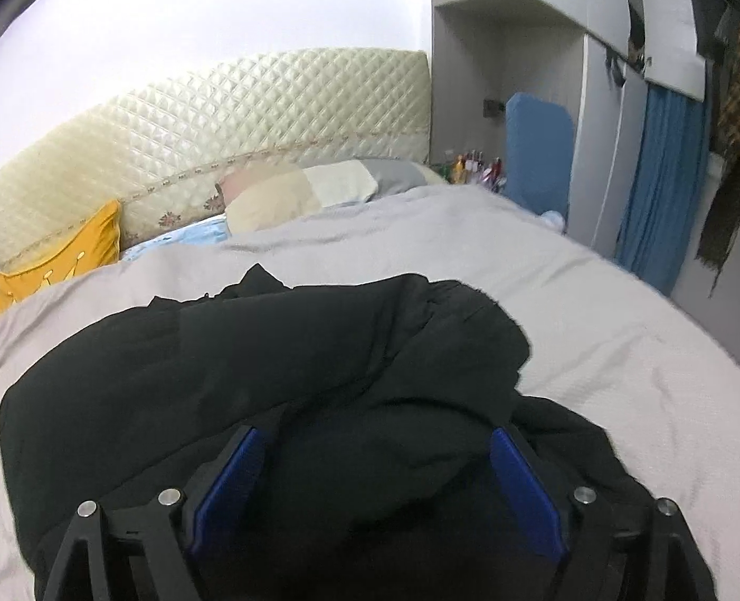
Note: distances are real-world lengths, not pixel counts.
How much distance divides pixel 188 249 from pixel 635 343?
0.834 meters

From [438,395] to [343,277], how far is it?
0.393 metres

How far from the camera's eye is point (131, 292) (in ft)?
1.655

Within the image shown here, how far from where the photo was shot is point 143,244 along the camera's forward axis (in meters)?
0.790

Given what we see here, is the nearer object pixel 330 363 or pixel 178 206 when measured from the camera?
pixel 330 363

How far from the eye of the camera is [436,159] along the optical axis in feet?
4.014

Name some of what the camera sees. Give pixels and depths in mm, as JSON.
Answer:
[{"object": "headboard", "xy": [225, 124], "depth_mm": 838}]

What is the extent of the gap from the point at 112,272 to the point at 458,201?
0.858 m

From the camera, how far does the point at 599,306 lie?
447 millimetres

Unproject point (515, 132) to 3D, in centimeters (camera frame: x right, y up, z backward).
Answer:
(41.8, 50.8, -79.8)

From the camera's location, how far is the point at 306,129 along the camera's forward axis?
0.946 m

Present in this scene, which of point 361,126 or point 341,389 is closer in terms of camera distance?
point 341,389

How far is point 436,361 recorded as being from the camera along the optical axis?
0.154 m

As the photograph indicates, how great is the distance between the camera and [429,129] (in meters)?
1.143

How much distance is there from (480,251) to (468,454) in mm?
508

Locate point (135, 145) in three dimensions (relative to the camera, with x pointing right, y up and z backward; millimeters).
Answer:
(-727, 510, -732)

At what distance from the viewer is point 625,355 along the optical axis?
34.9 centimetres

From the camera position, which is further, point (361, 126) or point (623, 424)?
point (361, 126)
